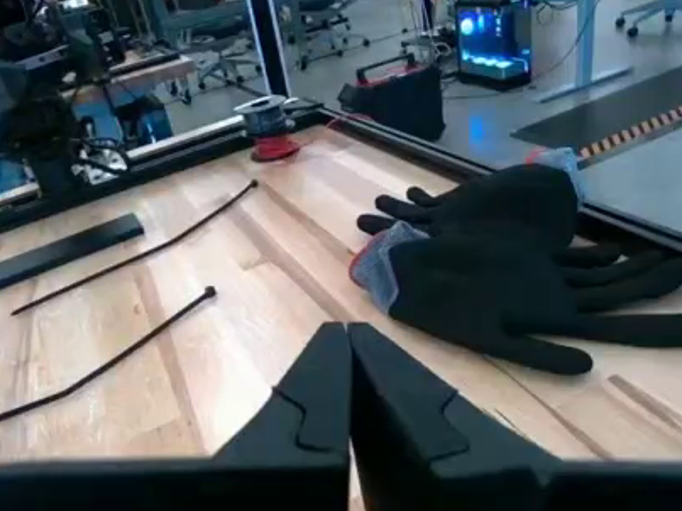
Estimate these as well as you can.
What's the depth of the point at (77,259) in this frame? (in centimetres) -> 55.0 centimetres.
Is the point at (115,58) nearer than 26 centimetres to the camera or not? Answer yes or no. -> No.
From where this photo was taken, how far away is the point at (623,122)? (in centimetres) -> 288.7 centimetres, roughly.
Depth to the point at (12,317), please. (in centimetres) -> The depth is 47.0 centimetres.
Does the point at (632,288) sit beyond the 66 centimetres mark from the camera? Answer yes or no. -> No.
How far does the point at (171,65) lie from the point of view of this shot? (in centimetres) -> I'd estimate 213.1 centimetres.
